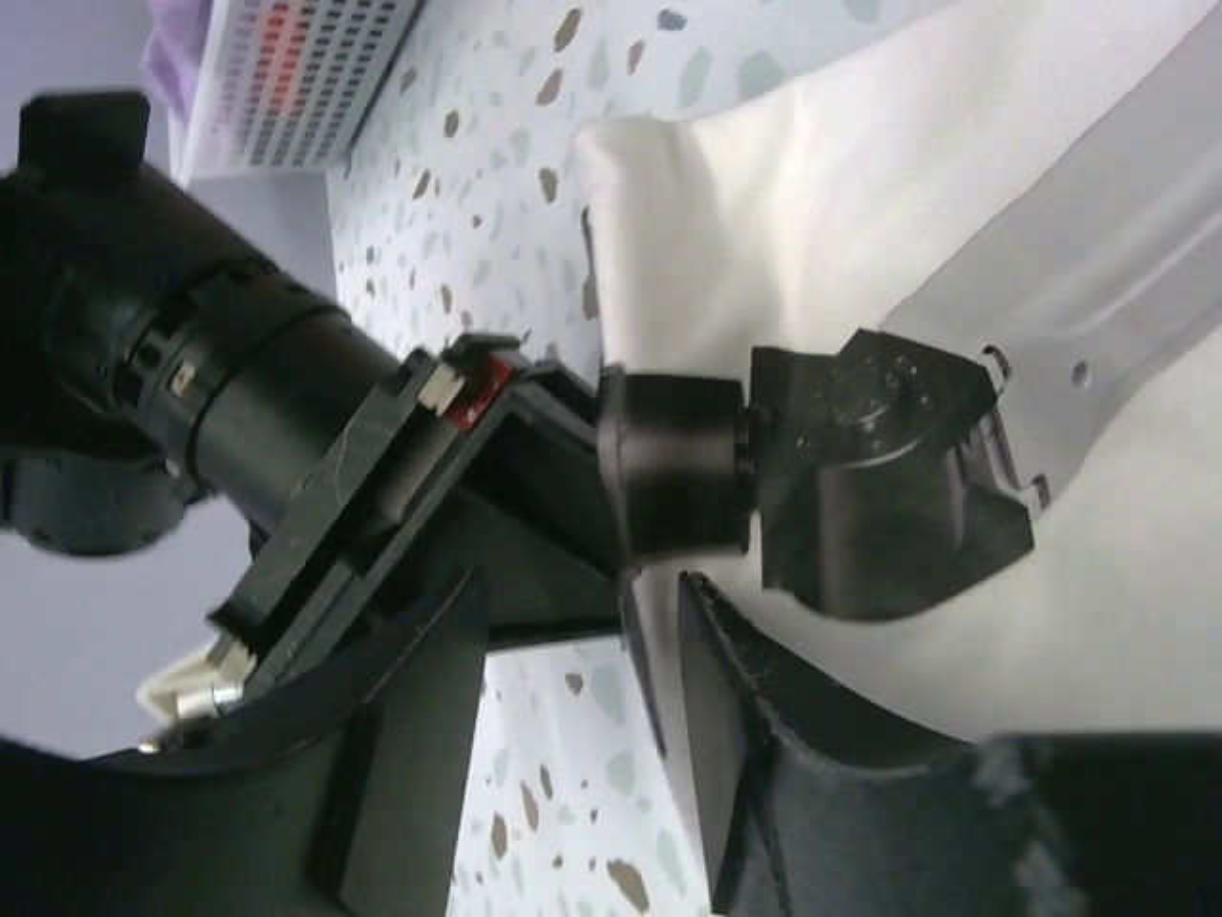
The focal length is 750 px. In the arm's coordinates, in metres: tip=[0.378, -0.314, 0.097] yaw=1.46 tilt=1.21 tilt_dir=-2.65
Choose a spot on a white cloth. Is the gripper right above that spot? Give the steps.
White cloth: pixel (917, 230)
Where the gripper would land: (844, 565)
Gap right in the image ≈ 0.032 m
Gap up in the image ≈ 0.076 m
Image right, in the arm's axes = (cos(yaw), sin(yaw)) = (cos(1.46), sin(1.46)) = (0.111, 0.994)
Image up, in the arm's axes = (-sin(yaw), cos(yaw)) = (-0.994, 0.111)
Move = gap right * image right + gap up * image up = 0.032 * (0.111, 0.994) + 0.076 * (-0.994, 0.111) = (-0.072, 0.040) m
New position = tip + move = (0.378, -0.314) + (-0.072, 0.040) = (0.306, -0.274) m
Length of the move = sqrt((-0.072)^2 + 0.040^2) = 0.082 m
Lined up (within 0.02 m)? 0.082 >= 0.02, so no
